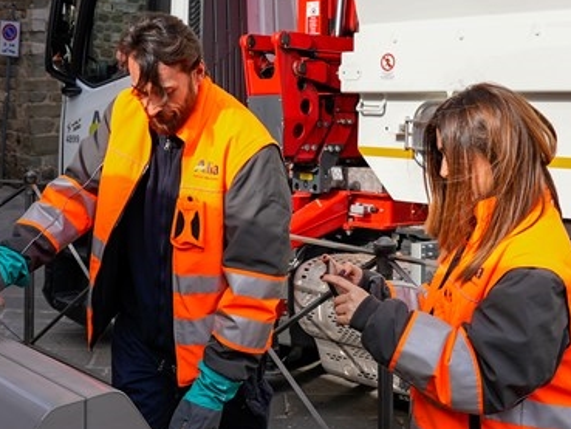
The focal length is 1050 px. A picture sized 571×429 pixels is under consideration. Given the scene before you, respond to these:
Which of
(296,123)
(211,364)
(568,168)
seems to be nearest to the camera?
(211,364)

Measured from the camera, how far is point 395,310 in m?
2.07

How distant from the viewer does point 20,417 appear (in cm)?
156

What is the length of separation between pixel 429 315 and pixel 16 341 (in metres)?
0.80

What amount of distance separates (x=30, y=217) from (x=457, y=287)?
133 centimetres

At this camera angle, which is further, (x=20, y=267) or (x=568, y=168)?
(x=568, y=168)

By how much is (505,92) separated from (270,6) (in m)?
4.24

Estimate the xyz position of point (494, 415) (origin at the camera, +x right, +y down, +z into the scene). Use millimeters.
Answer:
(404, 390, 2032)

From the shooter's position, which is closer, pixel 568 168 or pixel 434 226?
pixel 434 226

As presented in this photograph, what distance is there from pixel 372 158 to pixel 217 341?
2.42m

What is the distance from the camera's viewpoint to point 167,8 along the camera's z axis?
237 inches

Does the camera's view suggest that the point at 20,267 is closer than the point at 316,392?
Yes

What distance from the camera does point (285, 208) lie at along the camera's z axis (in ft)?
8.73

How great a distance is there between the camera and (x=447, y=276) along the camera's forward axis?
217 cm

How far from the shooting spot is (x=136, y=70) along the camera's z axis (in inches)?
103

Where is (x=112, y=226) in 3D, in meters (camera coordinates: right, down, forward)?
(-0.46, 0.03, 2.78)

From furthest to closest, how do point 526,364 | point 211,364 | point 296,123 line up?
1. point 296,123
2. point 211,364
3. point 526,364

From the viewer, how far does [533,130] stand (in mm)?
2099

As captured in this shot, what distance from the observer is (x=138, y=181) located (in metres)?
2.77

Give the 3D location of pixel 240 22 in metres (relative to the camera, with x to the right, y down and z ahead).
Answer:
(-0.26, -1.10, 6.00)

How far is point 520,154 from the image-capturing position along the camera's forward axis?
207 cm

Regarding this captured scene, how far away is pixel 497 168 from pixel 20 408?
1.02 meters

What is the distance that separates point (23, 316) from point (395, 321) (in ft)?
15.1
